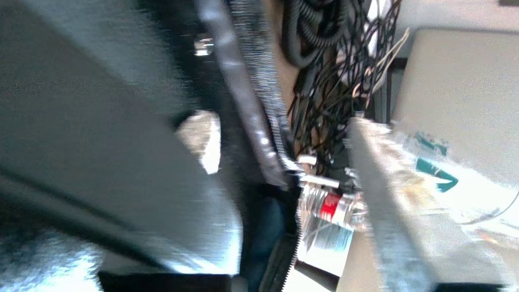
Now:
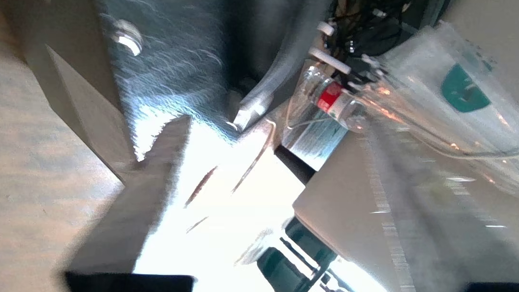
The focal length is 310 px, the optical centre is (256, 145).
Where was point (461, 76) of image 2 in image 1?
[427, 166]
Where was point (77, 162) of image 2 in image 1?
out of view
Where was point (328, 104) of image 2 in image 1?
[330, 214]
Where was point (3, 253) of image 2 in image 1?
out of view
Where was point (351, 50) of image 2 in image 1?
[331, 162]
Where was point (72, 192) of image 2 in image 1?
out of view
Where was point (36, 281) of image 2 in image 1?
out of view
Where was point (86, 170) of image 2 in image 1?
out of view
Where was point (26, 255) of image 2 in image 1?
out of view
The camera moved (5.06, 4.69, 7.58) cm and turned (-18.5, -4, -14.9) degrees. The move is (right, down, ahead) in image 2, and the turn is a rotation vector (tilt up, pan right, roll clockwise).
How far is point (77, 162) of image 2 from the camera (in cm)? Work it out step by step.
Same point in image 1: out of view, so can't triangulate
Depth: about 34.2 cm
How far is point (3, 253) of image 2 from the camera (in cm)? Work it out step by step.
Same point in image 1: out of view, so can't triangulate
Depth: about 33.7 cm
